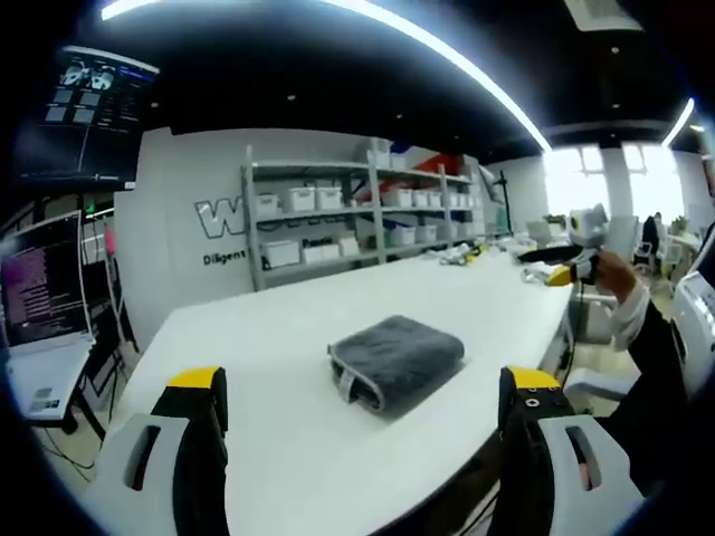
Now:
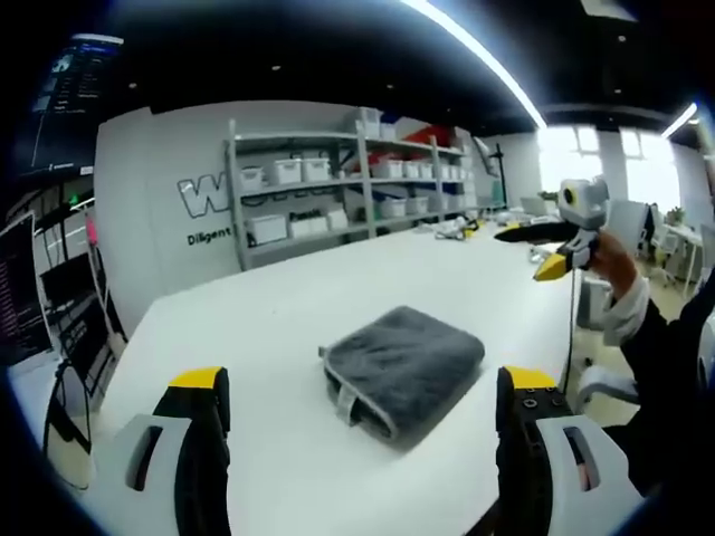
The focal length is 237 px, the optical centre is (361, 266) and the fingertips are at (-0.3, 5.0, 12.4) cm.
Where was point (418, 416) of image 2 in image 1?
[403, 390]
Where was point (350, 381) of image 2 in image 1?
[351, 365]
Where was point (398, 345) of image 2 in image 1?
[391, 341]
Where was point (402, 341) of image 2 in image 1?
[394, 338]
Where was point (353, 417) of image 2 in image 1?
[352, 395]
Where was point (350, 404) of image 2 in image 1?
[349, 383]
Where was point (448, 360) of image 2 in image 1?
[430, 351]
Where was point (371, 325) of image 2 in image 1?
[371, 328]
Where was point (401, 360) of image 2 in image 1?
[392, 350]
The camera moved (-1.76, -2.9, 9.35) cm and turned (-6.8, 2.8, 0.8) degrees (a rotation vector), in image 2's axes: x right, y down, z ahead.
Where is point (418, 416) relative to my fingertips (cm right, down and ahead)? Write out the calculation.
Match in image 1: (403, 390)
Lens distortion: too large to triangulate
Estimated depth: about 21.1 cm
Right of the camera: about 6.0 cm
Down from the camera: about 16.0 cm
Offset = (right, down, depth) - fingertips = (6.0, 16.0, 21.1) - (-0.3, 5.0, 12.4) = (6.3, 11.0, 8.7) cm
Between the fingers? no
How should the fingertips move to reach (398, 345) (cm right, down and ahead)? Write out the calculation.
Match in image 1: (391, 341)
Lens distortion: small
Without the rotation = (391, 341) rotated by (6.8, -2.8, -0.8) degrees = (379, 310)
Shift in y = 310 - 345 = -35 px
Pixels from centre = 310 - 266 = 44 px
Depth = (focal length * move down - pixels from centre * move ahead) / shift = (237 * (-2.9) - 44 * 9.35) / (-35) = (-687.3 - 411.4) / (-35) = -1098.7 / (-35) = 31.4 cm
Right of the camera: about 5.0 cm
Down from the camera: about 11.0 cm
Offset = (right, down, depth) - fingertips = (5.0, 11.0, 31.4) - (-0.3, 5.0, 12.4) = (5.3, 6.0, 19.0) cm
Between the fingers? no
